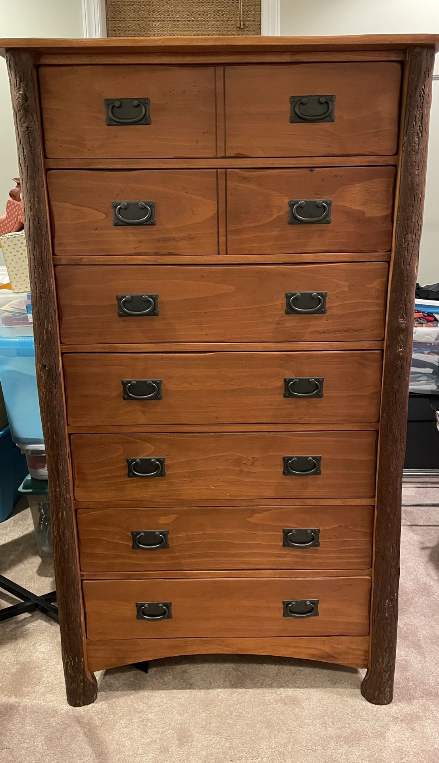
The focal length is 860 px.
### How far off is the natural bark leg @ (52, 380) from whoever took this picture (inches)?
76.3 in

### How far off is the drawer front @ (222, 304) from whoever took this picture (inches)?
75.1 in

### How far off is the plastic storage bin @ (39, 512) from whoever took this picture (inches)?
105.5 in

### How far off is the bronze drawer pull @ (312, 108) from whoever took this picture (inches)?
70.9 in

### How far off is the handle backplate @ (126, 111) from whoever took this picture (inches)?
70.9 in

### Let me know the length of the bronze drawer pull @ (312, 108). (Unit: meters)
0.091 m

